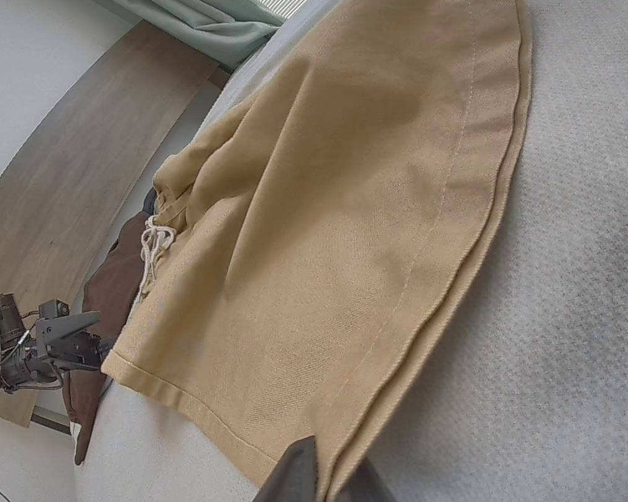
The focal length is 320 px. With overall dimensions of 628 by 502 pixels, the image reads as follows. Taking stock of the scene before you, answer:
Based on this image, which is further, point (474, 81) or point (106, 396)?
point (106, 396)

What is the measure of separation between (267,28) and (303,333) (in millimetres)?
1256

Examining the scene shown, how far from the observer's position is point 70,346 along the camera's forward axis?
12.47 inches

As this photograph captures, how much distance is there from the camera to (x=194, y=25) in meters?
1.043

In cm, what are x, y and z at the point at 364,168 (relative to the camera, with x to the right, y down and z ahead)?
(2.6, -4.3, 16.3)

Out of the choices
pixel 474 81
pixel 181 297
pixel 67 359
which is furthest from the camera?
pixel 67 359

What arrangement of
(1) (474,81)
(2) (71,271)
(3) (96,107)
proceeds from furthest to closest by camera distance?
(3) (96,107)
(2) (71,271)
(1) (474,81)

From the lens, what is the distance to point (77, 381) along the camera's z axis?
42.5cm

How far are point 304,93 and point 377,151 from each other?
4.8 cm

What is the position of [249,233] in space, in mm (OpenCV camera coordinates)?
(-39, -11, 193)

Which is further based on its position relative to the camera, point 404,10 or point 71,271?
point 71,271

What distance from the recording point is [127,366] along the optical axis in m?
0.199

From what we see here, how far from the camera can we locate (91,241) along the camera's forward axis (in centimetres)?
85.9

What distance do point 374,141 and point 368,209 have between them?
0.037 m

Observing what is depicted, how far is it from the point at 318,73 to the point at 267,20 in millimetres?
1208

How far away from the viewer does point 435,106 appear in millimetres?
143

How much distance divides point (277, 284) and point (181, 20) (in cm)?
132.7

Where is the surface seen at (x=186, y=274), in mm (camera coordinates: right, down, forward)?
(-91, 16, 222)

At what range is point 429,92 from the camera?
0.146m

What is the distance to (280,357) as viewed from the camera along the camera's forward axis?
0.500 feet

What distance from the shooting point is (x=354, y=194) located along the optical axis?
164mm

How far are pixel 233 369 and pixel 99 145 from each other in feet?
3.559

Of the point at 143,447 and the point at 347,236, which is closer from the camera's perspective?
the point at 347,236
